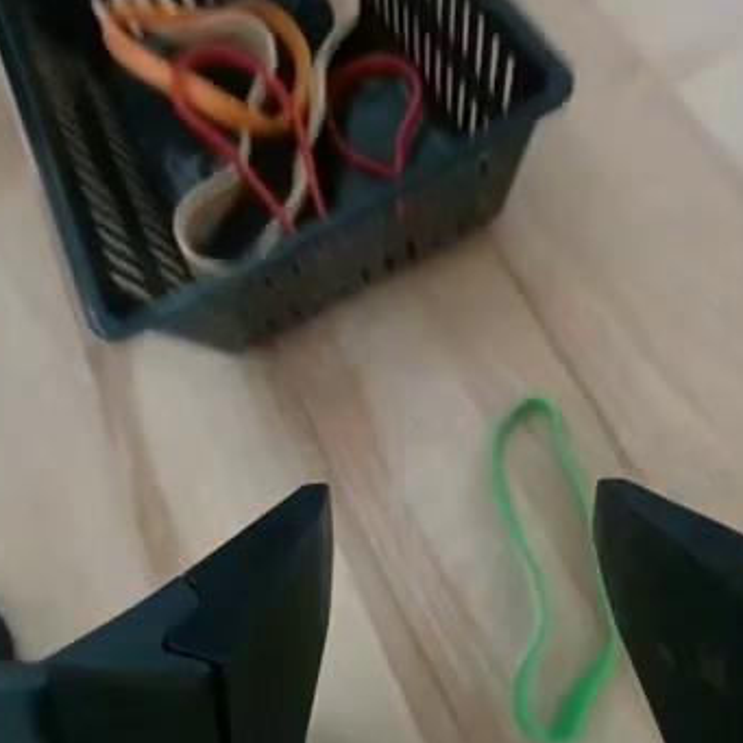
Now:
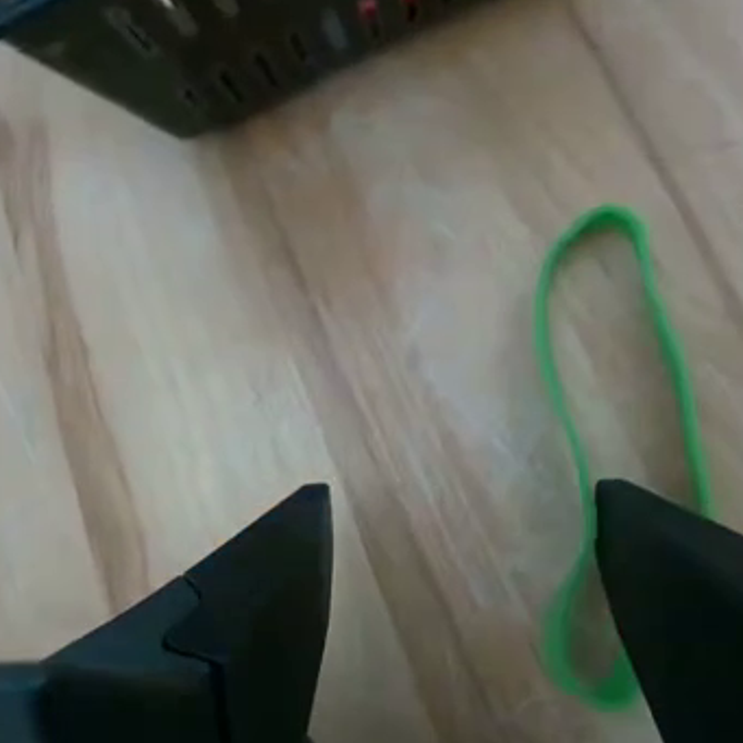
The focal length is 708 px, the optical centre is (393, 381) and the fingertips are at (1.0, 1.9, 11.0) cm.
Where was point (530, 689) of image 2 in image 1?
[503, 738]
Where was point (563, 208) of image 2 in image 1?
[503, 395]
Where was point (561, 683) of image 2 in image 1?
[525, 731]
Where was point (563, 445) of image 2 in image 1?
[519, 558]
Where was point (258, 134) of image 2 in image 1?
[285, 348]
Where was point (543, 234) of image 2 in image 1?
[492, 414]
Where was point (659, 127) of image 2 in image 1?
[563, 334]
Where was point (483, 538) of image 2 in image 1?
[464, 631]
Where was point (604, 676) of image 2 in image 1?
[555, 722]
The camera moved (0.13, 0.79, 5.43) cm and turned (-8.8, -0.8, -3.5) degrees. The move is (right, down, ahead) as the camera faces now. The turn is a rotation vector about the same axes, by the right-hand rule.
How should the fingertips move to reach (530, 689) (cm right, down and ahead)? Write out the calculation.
In image 1: (503, 738)
Lens distortion: small
With the camera's turn undone = (503, 738) rotated by (8.8, 0.8, 3.5) degrees = (488, 617)
Parallax in y = 617 - 689 = -72 px
Pixels from centre = 617 - 381 = 236 px
Depth = (focal length * move down - pixels from centre * move ahead) / parallax = (708 * 0.79 - 236 * 5.43) / (-72) = (559.32 - 1281.48) / (-72) = -722.16 / (-72) = 10.0 cm
Right of the camera = (x - centre x) * depth / focal length = (530 - 393) * 10.0 / 708 = 1.9 cm
Down from the camera = (y - centre y) * depth / focal length = (689 - 381) * 10.0 / 708 = 4.4 cm
From the fingertips = (right, down, depth) - fingertips = (1.9, 4.4, 10.0) - (1.0, 1.9, 11.0) = (0.9, 2.5, -1.0) cm
If I closed now, would that point be between the fingertips? no
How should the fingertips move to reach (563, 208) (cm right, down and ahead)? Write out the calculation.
In image 1: (503, 395)
Lens distortion: small
With the camera's turn undone = (503, 395) rotated by (8.8, 0.8, 3.5) degrees = (516, 293)
Parallax in y = 293 - 208 = 85 px
Pixels from centre = 293 - 381 = -88 px
Depth = (focal length * move down - pixels from centre * move ahead) / parallax = (708 * 0.79 - (-88) * 5.43) / 85 = (559.32 - (-477.84)) / 85 = 1037.16 / 85 = 12.2 cm
Right of the camera = (x - centre x) * depth / focal length = (563 - 393) * 12.2 / 708 = 2.9 cm
Down from the camera = (y - centre y) * depth / focal length = (208 - 381) * 12.2 / 708 = -3.0 cm
From the fingertips = (right, down, depth) - fingertips = (2.9, -3.0, 12.2) - (1.0, 1.9, 11.0) = (1.9, -4.9, 1.2) cm
If I closed now, would that point be between the fingertips? no
